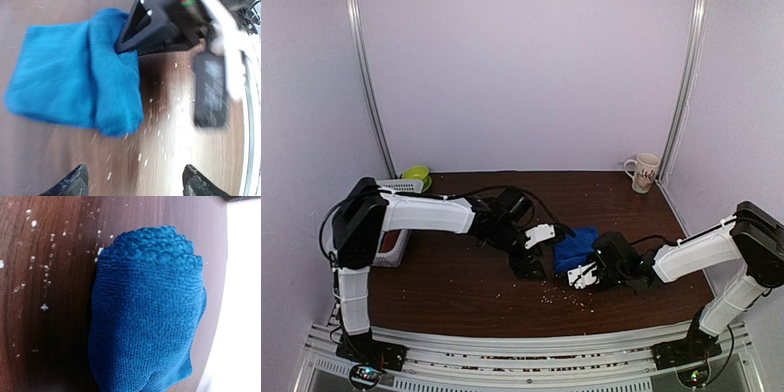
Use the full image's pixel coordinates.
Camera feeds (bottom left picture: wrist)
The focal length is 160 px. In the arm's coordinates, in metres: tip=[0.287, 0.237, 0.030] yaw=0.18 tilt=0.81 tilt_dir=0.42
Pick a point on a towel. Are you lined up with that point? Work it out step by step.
Towel: pixel (148, 315)
Going straight down, the gripper lands at: (122, 389)
Offset right in the picture ≈ -0.001 m
Offset up in the picture ≈ 0.055 m
Picture right, in the arm's axes = (cos(yaw), sin(yaw)) = (cos(0.18), sin(0.18)) = (0.984, 0.179)
Picture up, in the arm's axes = (-sin(yaw), cos(yaw)) = (-0.179, 0.984)
Move = offset right × picture right + offset up × picture up = -0.001 × (0.984, 0.179) + 0.055 × (-0.179, 0.984) = (-0.011, 0.054) m
Target = tip + move = (0.287, 0.237) + (-0.011, 0.054) = (0.276, 0.291) m
Length of the move = √((-0.011)² + 0.054²) = 0.055 m
Lined up (within 0.02 m)? 0.055 ≥ 0.02, so no
